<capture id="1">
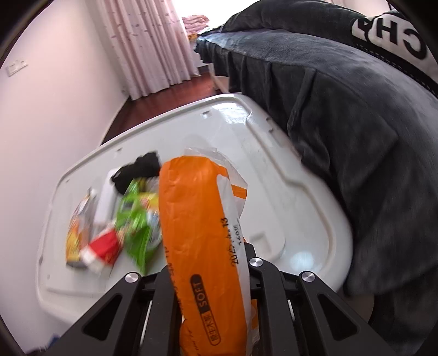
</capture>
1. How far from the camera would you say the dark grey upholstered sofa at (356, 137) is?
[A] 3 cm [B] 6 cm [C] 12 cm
C
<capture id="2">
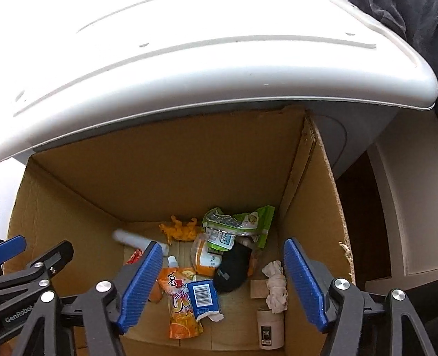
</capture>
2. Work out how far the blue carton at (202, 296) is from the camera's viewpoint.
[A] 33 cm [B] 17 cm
A
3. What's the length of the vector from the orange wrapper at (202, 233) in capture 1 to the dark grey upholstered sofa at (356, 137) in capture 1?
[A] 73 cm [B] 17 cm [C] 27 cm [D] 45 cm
B
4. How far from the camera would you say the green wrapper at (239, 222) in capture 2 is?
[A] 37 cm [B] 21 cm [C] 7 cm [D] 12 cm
A
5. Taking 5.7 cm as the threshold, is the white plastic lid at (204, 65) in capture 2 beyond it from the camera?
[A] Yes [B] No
A
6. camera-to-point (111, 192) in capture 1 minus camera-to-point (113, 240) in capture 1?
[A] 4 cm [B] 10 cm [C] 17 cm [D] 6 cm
D
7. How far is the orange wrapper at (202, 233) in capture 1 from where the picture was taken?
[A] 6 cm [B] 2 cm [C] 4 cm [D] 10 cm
A
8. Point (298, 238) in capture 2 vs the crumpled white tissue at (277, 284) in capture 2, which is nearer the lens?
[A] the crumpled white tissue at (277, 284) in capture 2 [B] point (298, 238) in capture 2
B
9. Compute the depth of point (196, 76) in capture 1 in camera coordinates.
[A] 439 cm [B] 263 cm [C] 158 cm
C
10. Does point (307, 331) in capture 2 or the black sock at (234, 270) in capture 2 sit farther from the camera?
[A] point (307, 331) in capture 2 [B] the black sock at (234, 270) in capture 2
B
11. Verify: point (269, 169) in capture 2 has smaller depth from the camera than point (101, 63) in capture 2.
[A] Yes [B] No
B
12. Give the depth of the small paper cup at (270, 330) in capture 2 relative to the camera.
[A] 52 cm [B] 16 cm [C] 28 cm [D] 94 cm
C
